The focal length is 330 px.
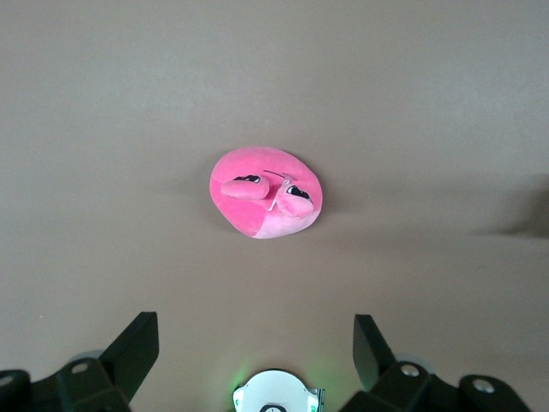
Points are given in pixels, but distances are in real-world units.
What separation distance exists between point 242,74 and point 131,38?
0.207 metres

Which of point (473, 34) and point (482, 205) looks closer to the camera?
point (473, 34)

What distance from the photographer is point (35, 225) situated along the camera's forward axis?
67.7 cm

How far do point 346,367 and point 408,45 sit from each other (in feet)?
2.058

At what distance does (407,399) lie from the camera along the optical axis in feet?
0.300

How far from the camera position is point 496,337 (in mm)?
652

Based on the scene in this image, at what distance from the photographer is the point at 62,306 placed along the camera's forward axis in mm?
716

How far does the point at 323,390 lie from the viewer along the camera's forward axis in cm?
71.0

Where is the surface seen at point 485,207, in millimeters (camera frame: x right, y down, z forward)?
(379, -4, 600)

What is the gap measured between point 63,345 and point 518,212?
97.4 centimetres

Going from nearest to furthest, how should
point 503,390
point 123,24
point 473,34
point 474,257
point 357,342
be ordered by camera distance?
1. point 503,390
2. point 357,342
3. point 473,34
4. point 123,24
5. point 474,257

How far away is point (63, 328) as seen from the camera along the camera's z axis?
0.728 m

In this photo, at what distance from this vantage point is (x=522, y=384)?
66.8 cm

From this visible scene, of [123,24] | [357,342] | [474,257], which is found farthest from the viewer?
[474,257]

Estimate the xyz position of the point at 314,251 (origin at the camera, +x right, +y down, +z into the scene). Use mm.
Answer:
(72, 80, 643)

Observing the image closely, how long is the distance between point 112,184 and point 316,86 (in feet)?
1.404

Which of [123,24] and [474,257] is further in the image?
[474,257]

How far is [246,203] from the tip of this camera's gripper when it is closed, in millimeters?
333

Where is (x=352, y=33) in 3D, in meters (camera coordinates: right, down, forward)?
(0.128, -0.295, 0.555)

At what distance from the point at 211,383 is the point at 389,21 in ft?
2.594

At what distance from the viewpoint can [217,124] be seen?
605 mm

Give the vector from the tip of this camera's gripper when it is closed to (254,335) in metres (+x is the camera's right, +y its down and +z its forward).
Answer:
(-0.037, 0.200, 0.529)

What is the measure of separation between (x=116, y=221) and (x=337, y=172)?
44.4 cm

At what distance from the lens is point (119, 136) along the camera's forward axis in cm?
62.3

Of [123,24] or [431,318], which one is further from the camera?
[431,318]

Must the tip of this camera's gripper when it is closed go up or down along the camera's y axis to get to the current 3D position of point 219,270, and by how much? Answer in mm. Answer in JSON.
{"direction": "down", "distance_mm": 61}

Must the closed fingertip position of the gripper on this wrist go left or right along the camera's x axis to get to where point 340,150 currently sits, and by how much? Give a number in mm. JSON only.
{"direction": "right", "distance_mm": 124}
